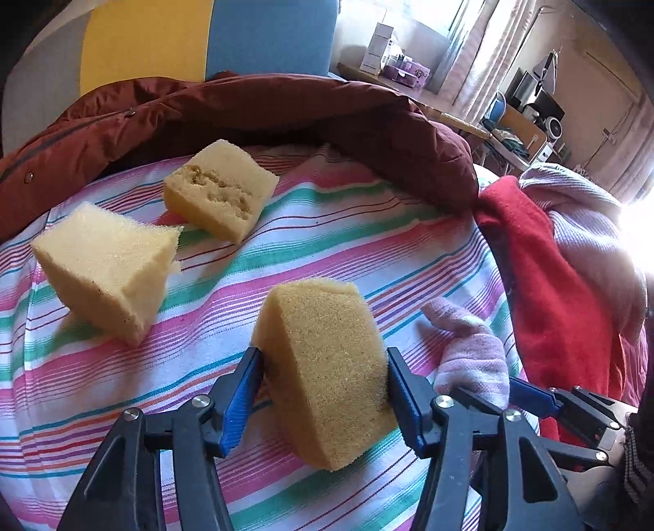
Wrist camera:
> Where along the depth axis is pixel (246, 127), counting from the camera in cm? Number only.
20.0
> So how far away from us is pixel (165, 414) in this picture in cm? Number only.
6.7
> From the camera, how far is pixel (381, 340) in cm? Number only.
10.5
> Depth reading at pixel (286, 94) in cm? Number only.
17.6
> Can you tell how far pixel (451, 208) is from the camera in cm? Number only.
24.3
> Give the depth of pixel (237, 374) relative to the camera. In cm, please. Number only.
9.0
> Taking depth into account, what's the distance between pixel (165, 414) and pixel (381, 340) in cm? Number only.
9.2
